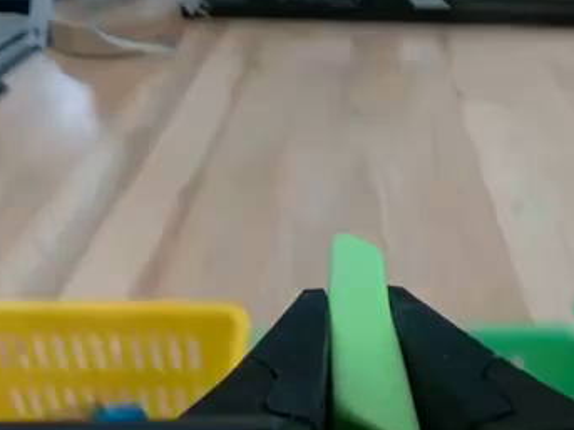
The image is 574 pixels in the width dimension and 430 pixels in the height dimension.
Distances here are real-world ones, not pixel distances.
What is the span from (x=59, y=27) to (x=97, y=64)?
6.5 centimetres

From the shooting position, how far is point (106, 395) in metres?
0.199

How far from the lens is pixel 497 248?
0.987 feet

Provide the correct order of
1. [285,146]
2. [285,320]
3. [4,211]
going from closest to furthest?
[285,320], [4,211], [285,146]

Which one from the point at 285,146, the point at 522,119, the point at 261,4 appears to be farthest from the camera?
the point at 261,4

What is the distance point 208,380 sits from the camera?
196 millimetres

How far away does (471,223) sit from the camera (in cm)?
32.0

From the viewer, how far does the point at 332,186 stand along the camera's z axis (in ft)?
1.160

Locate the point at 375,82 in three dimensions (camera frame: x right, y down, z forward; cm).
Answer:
(8.0, -11.9, 48.9)

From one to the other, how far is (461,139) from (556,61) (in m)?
0.206

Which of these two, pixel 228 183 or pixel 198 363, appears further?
pixel 228 183

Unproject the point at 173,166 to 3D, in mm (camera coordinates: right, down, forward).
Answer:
(-78, -33, 376)

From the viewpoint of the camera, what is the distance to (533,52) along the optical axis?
546 millimetres

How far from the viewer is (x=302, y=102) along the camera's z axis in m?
0.455

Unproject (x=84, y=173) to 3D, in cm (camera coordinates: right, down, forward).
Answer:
(-13.8, -2.8, 37.1)

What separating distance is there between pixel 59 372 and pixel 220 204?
16.0cm

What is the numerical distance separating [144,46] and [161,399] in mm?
416

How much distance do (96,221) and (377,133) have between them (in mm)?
212

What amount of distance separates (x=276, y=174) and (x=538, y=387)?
307 millimetres

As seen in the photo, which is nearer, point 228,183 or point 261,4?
point 228,183

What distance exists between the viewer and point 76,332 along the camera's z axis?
0.191 metres

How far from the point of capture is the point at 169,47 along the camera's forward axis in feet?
1.835

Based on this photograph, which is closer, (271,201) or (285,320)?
(285,320)
